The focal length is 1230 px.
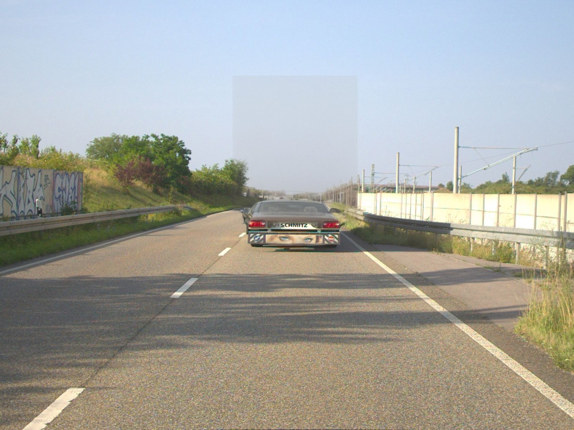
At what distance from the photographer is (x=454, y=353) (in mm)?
11366

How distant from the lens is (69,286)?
60.7 feet

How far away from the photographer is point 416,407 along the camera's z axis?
8628 mm

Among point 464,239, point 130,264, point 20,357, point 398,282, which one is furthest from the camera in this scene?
point 464,239

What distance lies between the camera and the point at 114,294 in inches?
682

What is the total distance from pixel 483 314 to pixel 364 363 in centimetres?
455

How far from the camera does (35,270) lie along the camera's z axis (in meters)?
22.1

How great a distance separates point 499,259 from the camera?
24771mm

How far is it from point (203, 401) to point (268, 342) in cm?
327

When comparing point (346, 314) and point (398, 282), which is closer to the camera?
point (346, 314)

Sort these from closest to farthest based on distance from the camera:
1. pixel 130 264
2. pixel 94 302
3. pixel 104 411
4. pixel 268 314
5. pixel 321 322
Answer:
pixel 104 411 < pixel 321 322 < pixel 268 314 < pixel 94 302 < pixel 130 264

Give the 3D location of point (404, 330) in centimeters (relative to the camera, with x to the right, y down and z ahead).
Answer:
(126, 123, 1319)

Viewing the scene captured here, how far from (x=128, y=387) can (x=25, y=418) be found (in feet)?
4.26

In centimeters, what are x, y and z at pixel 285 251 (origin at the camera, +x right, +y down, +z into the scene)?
(-5, 85, 2863)

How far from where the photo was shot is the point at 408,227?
4037 cm

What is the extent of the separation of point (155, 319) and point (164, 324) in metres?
0.44

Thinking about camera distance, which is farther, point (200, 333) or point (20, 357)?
point (200, 333)

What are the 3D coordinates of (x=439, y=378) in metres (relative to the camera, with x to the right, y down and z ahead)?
(1.23, 1.31, 9.90)

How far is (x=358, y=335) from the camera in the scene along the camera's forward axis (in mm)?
12620

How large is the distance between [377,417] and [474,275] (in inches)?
505

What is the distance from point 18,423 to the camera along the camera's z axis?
7.90m

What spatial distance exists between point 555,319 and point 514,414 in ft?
13.4
